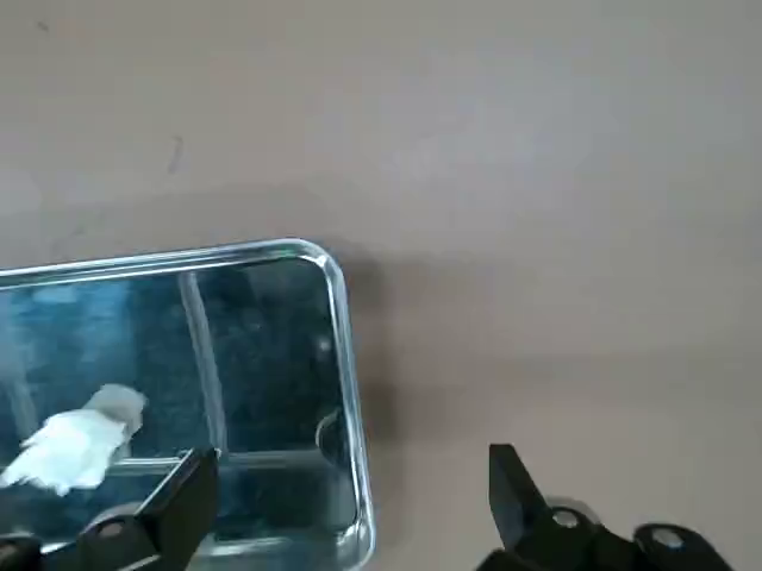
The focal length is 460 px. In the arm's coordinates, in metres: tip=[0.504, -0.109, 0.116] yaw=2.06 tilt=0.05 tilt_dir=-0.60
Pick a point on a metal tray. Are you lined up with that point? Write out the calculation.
Metal tray: pixel (231, 336)
Where the gripper would land: (376, 354)
Gap right in the image ≈ -0.083 m
Gap up in the image ≈ 0.012 m
Image right, in the arm's axes = (cos(yaw), sin(yaw)) = (cos(2.06), sin(2.06)) = (-0.470, 0.883)
Image up, in the arm's axes = (-sin(yaw), cos(yaw)) = (-0.883, -0.470)
Move = gap right × image right + gap up × image up = -0.083 × (-0.470, 0.883) + 0.012 × (-0.883, -0.470) = (0.028, -0.079) m
Target = tip + move = (0.504, -0.109) + (0.028, -0.079) = (0.532, -0.188) m
Distance to move = √(0.028² + (-0.079)²) = 0.084 m
Lined up (within 0.02 m)? 0.084 ≥ 0.02, so no
